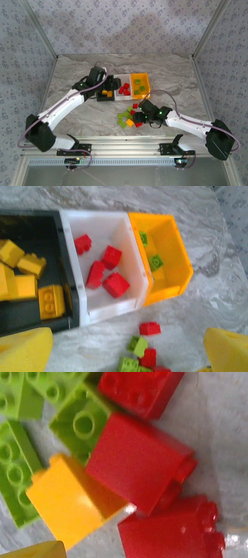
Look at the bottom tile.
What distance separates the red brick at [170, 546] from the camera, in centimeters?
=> Around 11.3 centimeters
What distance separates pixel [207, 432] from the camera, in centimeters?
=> Around 12.9 centimeters
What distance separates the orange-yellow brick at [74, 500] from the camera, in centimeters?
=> Around 13.1 centimeters
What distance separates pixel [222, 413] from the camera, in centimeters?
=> Around 12.5 centimeters
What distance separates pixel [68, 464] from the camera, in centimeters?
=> Around 13.2 centimeters
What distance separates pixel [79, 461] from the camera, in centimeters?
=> Around 13.6 centimeters
